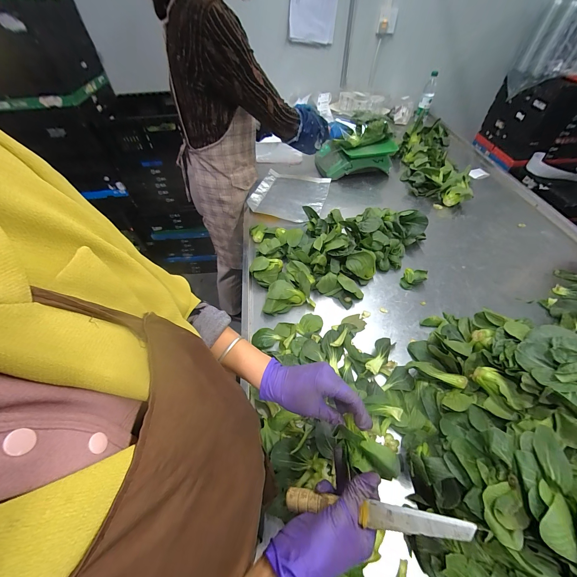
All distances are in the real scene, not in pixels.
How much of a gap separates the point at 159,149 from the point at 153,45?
1.208 feet

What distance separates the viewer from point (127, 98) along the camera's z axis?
1.31 meters

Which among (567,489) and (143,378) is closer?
(143,378)

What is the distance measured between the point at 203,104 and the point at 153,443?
846 mm

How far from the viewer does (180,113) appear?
77.2 centimetres

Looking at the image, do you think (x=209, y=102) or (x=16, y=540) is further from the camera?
(x=209, y=102)

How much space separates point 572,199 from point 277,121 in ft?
5.07

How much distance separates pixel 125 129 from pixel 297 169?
2.588 ft

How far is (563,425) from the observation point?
0.37 m

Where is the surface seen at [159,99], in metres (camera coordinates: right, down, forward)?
(-0.650, -0.953, 1.318)

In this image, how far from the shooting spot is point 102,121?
1.13 m

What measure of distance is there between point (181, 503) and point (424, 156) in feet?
4.46

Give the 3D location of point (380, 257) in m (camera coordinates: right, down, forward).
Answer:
(0.267, -0.090, 0.757)

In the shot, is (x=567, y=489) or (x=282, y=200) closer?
(x=567, y=489)

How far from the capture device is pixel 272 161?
119.4cm

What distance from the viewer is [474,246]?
0.84 metres

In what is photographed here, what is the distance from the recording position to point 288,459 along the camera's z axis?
18.47 inches

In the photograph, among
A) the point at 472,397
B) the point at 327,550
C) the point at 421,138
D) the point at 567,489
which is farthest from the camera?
the point at 421,138

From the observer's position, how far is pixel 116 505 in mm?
142

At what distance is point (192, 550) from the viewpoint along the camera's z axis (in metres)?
0.19

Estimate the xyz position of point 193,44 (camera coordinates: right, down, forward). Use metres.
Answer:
(-0.228, -0.582, 0.625)

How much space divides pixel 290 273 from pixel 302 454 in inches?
16.58

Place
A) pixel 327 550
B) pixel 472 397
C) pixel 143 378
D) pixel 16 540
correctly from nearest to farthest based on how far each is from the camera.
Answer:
pixel 16 540
pixel 143 378
pixel 327 550
pixel 472 397
